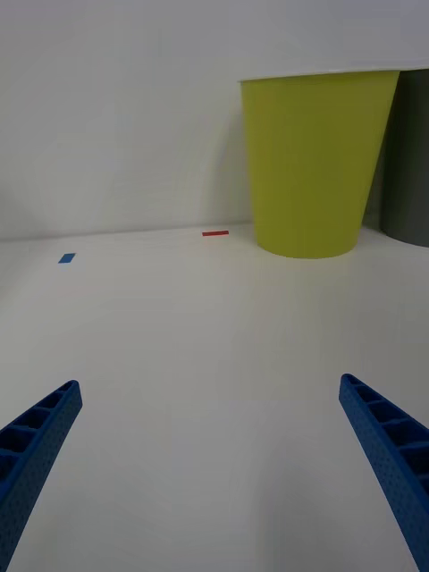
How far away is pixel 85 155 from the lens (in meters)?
0.590

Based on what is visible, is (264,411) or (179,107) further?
(179,107)

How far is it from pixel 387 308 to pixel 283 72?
412mm

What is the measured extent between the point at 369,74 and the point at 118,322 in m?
0.394

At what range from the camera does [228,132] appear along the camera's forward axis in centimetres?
58.3

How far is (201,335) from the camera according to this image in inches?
14.36

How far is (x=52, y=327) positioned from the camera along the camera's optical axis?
389mm

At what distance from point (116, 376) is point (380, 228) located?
1.691 ft

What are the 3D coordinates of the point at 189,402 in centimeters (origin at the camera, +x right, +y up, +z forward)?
(-1.9, -9.3, 28.4)

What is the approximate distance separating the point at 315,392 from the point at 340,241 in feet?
0.923

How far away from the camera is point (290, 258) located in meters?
0.514

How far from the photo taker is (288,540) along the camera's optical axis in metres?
0.193

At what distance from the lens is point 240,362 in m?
0.326

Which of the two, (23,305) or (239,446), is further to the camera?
(23,305)

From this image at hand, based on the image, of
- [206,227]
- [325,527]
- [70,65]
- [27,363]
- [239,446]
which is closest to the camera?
[325,527]

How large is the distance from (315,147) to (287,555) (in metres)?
0.402

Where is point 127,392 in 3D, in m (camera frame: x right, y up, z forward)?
(-0.072, -0.088, 0.295)

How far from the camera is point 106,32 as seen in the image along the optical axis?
517mm

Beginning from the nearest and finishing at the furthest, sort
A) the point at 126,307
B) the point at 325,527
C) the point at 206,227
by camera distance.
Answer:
1. the point at 325,527
2. the point at 126,307
3. the point at 206,227

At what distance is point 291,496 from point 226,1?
62.6cm

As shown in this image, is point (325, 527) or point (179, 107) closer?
point (325, 527)

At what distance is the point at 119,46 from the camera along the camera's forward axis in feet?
1.721

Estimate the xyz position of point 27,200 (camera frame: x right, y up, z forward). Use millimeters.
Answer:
(-331, 155, 621)
